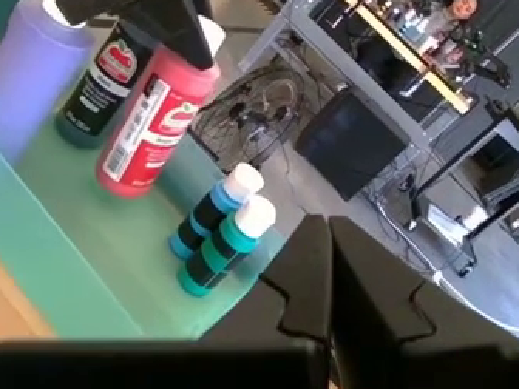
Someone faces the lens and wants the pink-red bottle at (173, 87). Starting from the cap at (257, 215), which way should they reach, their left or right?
right
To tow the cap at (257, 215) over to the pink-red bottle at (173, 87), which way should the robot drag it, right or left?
left
